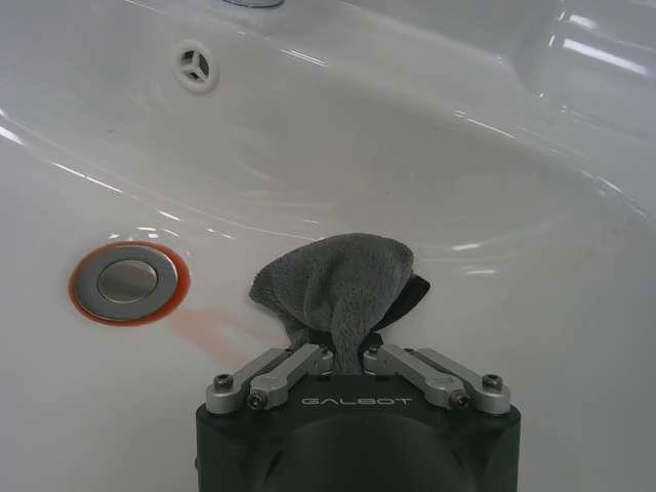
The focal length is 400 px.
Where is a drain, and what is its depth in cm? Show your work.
Position in the image: (127, 282)
Edges: (71, 282), (188, 282)
Size in pixels = 188 - 71 = 117 px
Real size ≈ 7.1 cm
Distance = focal length * real size / size in pixels = 400 * 7.1 / 117 = 24.3 cm
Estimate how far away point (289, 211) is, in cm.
25.9
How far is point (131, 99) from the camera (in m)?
0.26
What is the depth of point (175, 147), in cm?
26.5
